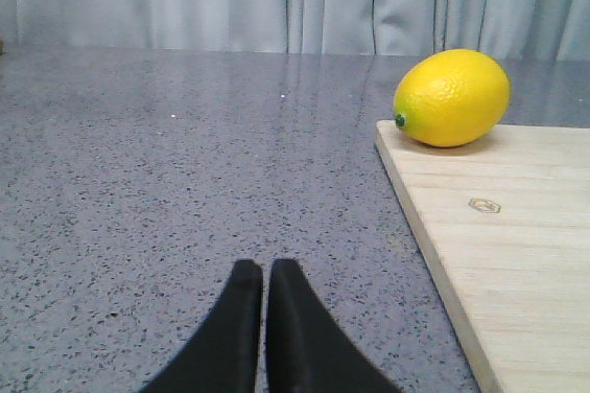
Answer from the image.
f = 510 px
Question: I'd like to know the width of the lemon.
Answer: 0.077 meters wide.

